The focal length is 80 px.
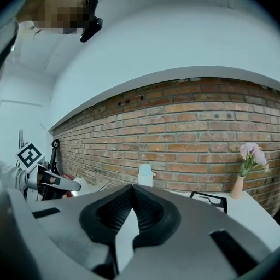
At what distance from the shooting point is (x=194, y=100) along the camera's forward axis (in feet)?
1.334

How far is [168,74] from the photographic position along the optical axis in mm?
368

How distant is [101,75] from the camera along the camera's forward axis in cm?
49.7

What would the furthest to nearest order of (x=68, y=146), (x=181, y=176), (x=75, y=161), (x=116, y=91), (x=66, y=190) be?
(x=68, y=146) > (x=75, y=161) > (x=116, y=91) > (x=181, y=176) > (x=66, y=190)

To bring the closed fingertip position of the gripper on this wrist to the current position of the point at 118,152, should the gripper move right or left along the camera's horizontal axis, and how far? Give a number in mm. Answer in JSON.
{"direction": "left", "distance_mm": 156}

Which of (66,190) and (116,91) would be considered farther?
(116,91)

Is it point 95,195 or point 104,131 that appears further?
point 104,131

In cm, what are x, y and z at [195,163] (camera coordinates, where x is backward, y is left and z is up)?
(-40.4, -30.9, -12.7)

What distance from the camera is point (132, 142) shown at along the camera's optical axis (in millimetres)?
563

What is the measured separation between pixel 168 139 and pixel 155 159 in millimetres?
144

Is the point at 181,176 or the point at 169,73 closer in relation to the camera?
the point at 169,73

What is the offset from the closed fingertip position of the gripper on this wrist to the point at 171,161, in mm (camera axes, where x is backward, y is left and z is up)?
(-354, -198, -67)

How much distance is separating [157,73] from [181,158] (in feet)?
1.571

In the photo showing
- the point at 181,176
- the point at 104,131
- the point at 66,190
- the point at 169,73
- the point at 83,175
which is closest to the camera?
the point at 66,190

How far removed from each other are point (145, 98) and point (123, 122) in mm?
231

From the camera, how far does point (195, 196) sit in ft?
1.133

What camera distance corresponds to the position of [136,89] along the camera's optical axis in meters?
0.554

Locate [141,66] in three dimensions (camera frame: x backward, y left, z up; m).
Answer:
(-0.372, -0.016, 0.409)

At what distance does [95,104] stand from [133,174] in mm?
697

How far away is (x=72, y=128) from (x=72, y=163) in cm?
51.6

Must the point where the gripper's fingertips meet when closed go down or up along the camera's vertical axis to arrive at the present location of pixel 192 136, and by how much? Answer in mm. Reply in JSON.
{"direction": "up", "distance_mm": 75}

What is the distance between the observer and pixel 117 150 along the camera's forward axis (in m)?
0.616

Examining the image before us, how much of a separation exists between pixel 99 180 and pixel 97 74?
3.158ft

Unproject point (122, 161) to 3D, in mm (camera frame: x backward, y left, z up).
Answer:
(-596, 133, -167)

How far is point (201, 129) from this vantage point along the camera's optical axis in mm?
394

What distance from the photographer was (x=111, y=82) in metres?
0.461

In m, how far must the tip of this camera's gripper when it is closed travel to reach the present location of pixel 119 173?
0.561
